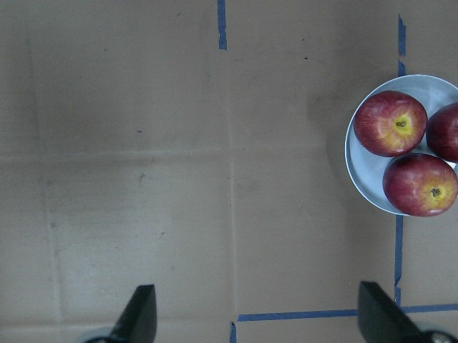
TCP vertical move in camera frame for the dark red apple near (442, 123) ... Up.
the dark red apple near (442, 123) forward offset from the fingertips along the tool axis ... 244 mm.
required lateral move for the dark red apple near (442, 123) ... Right.
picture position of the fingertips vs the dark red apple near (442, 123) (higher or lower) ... Lower.
